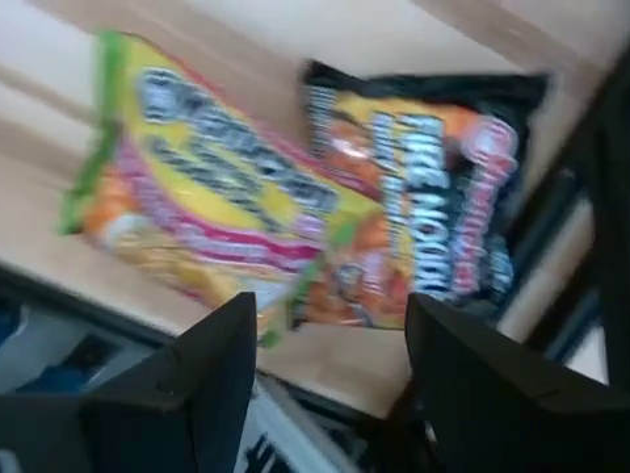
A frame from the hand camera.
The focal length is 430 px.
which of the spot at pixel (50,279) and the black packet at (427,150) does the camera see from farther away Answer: the spot at pixel (50,279)
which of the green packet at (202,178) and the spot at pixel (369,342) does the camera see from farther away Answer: the spot at pixel (369,342)
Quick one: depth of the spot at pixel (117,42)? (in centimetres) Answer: 18 cm
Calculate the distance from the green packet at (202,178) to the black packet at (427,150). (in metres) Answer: 0.11 m
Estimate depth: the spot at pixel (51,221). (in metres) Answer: 0.24 m
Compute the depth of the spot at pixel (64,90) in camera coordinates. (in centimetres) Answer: 23 cm
